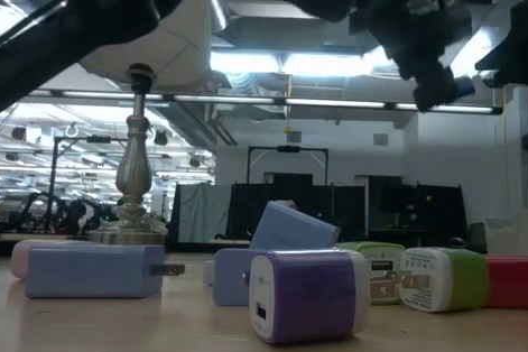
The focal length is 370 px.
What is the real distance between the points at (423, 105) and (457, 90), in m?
0.05
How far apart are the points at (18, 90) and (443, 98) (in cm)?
50.1
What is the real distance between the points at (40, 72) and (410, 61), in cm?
45.1
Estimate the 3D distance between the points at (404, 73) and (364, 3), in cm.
11.6
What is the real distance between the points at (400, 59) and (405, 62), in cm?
0.7
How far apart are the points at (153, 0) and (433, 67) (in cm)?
37.1
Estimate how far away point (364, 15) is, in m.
0.44
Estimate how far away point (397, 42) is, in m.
0.48
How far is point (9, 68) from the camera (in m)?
0.38
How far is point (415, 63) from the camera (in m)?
0.51
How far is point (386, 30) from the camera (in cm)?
47.1
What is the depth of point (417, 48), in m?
0.49
